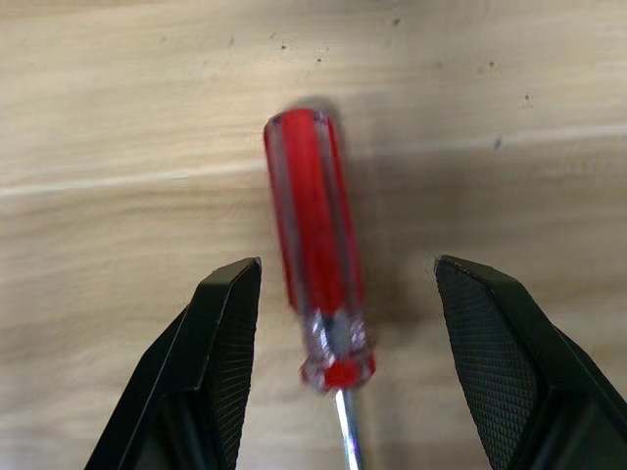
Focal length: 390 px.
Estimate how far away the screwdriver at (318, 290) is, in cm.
11.6
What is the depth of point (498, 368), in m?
0.070
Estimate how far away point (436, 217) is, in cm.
12.4
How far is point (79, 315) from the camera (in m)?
0.129
